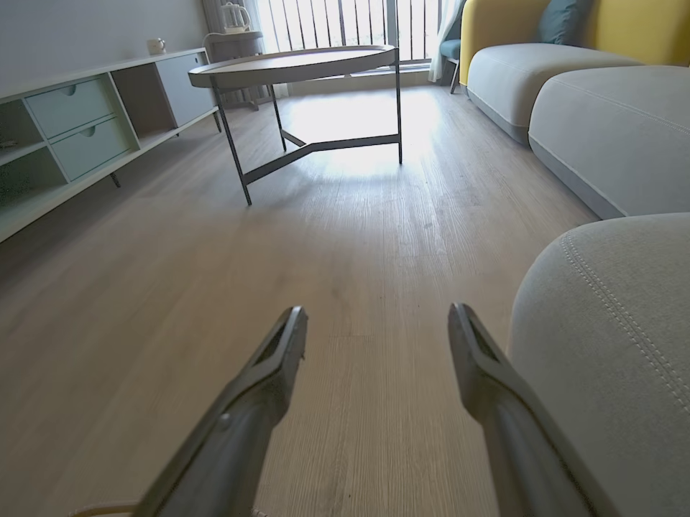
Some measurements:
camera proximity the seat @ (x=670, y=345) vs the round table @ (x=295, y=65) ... seat
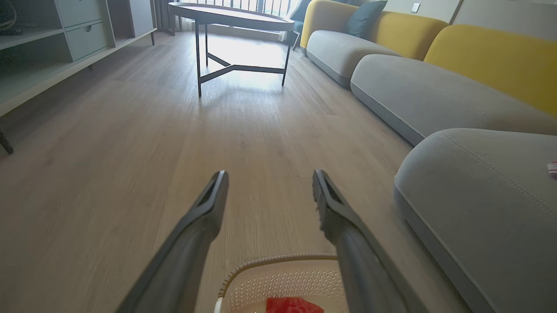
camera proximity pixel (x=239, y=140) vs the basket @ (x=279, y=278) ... basket @ (x=279, y=278)
